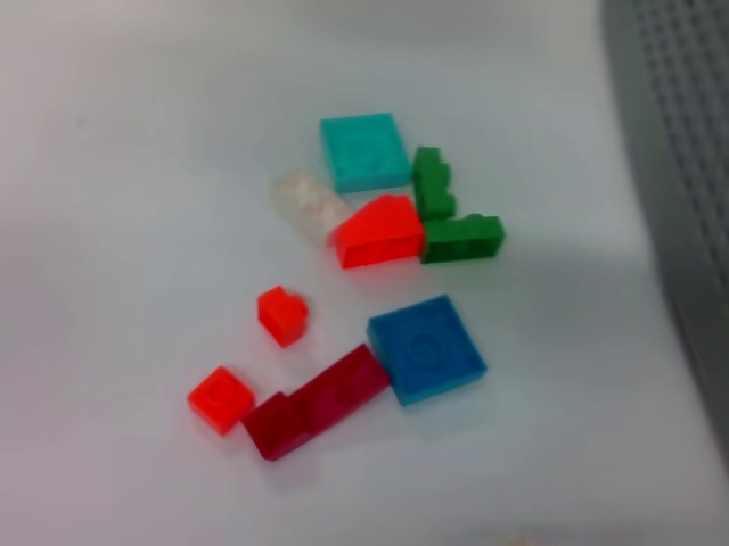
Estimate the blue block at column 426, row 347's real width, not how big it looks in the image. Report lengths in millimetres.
33 mm
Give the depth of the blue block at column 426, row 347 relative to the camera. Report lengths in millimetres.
239 mm
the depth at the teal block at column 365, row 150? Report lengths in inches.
11.1 in
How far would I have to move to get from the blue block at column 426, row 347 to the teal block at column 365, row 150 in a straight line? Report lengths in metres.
0.090 m
